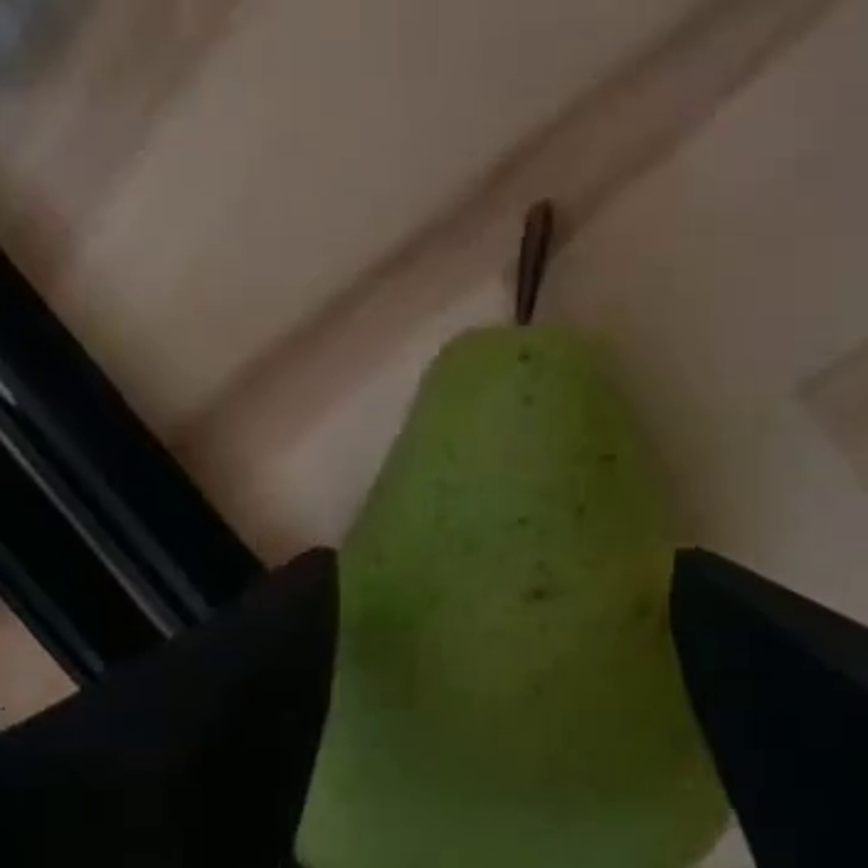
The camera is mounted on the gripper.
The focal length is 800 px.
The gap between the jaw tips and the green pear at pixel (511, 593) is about 0.1cm.
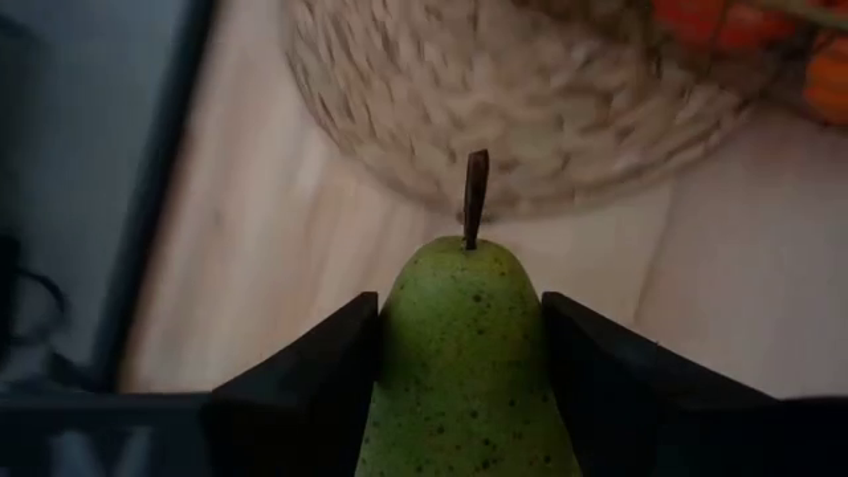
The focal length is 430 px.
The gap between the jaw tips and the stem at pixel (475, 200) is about 3.0cm.
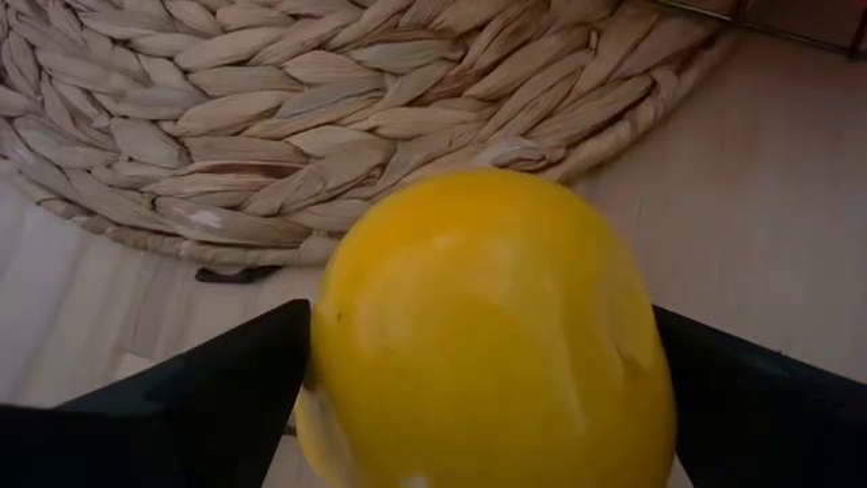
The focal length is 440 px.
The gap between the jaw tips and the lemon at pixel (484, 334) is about 3.1cm.
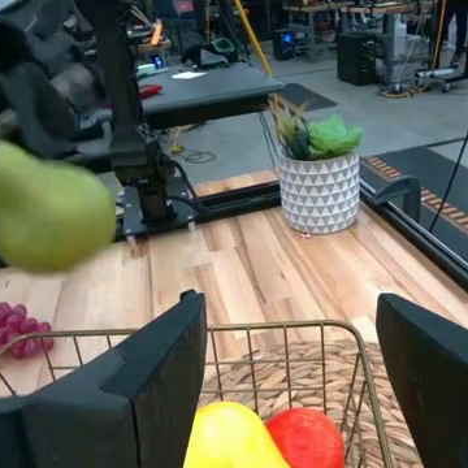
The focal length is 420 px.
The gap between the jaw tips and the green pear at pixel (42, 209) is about 19.0cm.
